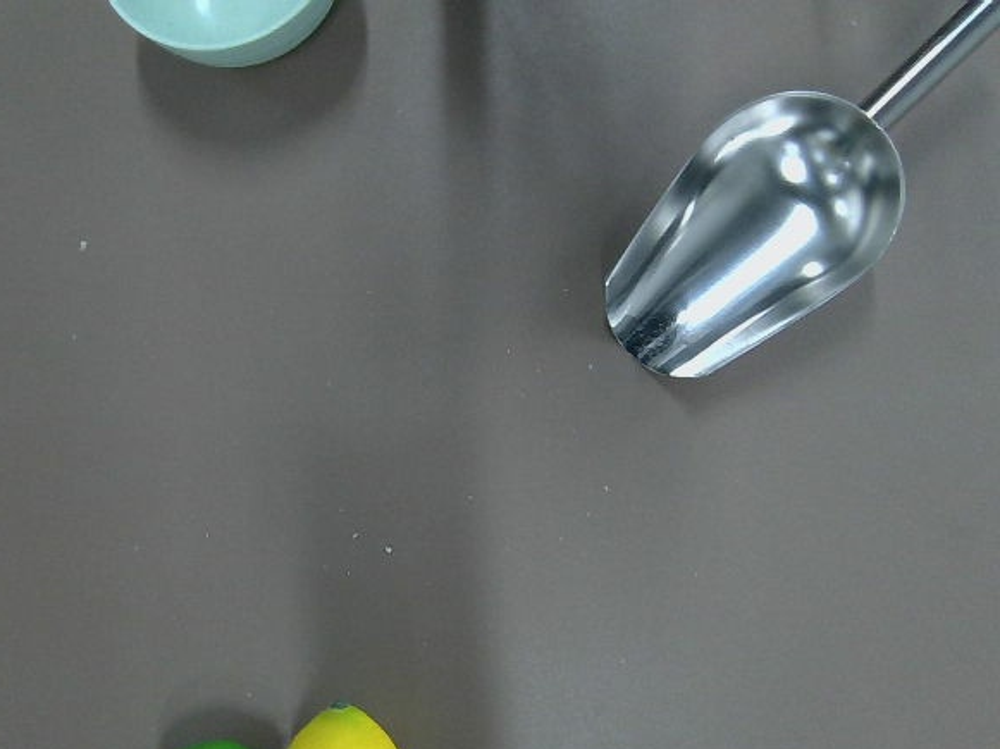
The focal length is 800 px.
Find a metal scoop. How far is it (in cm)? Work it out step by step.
Pixel: (783, 207)
Endpoints: (758, 100), (875, 262)
Size in pixels = √((875 - 758)² + (262 - 100)²) = 200 px
Actual size ≈ 9.4 cm
Distance = focal length × actual size / size in pixels = 800 × 9.4 / 200 = 37.6 cm
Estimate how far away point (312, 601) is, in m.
0.426
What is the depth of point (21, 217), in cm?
46.4
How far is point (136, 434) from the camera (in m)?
0.445
